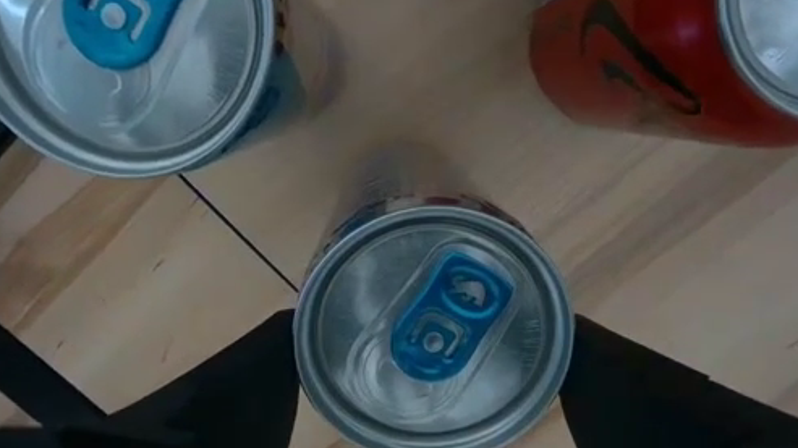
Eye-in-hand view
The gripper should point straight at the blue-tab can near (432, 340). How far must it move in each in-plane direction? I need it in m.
0.003 m to the left, 0.008 m up

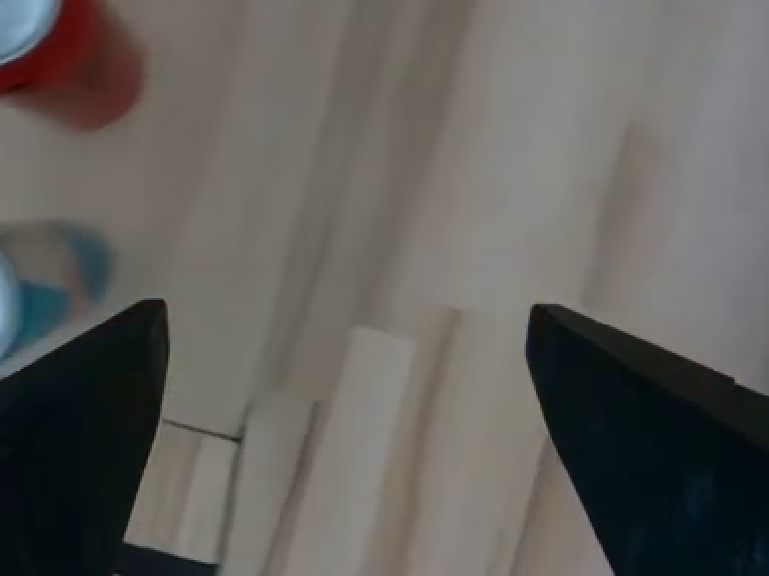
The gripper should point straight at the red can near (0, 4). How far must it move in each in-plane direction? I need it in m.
0.114 m to the left, 0.053 m up

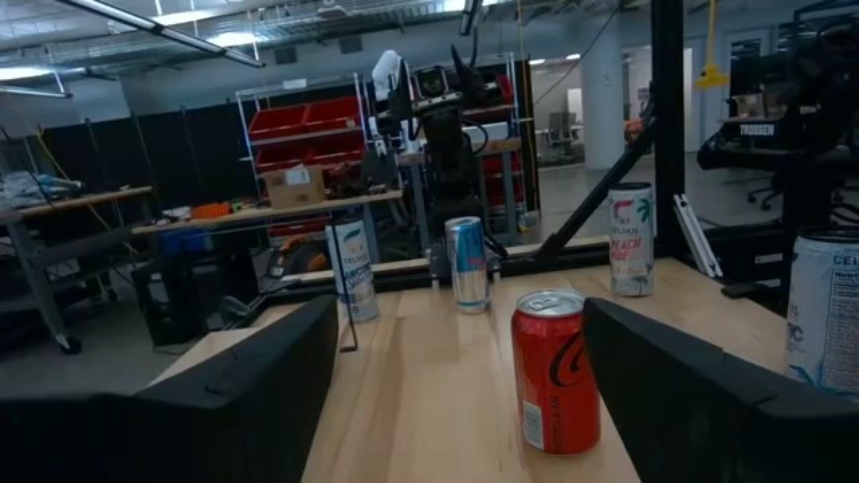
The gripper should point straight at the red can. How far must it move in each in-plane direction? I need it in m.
0.080 m to the right, 0.138 m down

